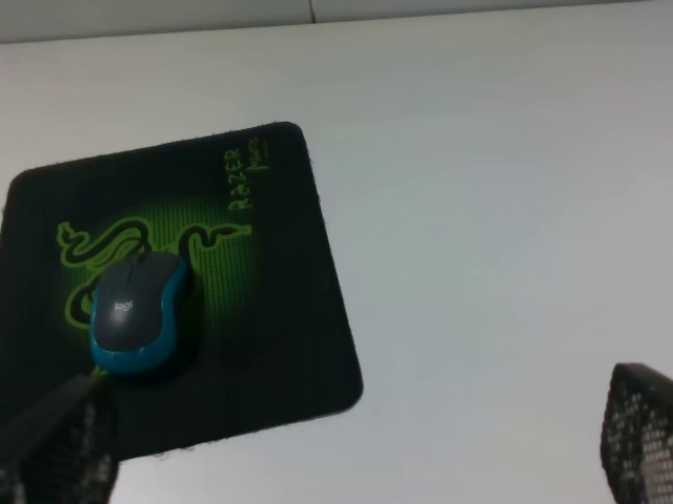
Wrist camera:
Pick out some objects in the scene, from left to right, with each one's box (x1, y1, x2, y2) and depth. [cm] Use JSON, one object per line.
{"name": "black mouse pad", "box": [0, 123, 363, 459], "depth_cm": 41.5}
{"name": "blue computer mouse", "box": [89, 252, 189, 376], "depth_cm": 39.0}

